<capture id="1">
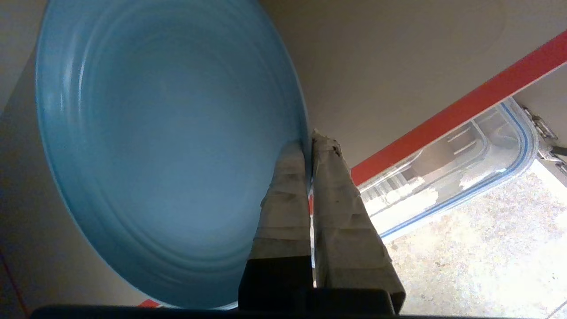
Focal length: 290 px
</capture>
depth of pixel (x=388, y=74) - 5.0 inches.
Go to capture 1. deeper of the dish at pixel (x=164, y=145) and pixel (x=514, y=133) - Pixel (x=514, y=133).
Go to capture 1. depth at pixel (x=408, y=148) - 5.2 inches.
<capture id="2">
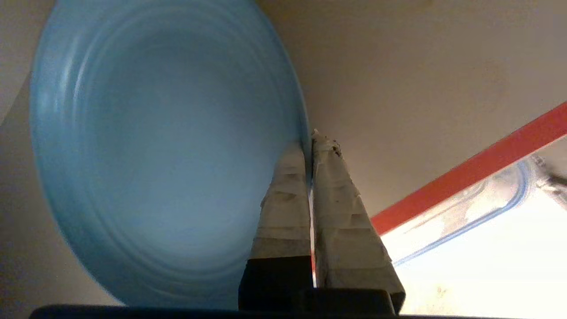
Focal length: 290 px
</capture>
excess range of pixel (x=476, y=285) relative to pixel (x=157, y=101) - 14.4 inches.
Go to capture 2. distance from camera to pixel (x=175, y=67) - 6.3 inches.
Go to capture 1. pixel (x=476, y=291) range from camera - 21.7 inches.
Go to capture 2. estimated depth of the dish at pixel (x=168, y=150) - 6.8 inches.
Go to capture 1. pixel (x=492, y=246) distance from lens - 20.9 inches.
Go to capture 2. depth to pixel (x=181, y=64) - 6.2 inches.
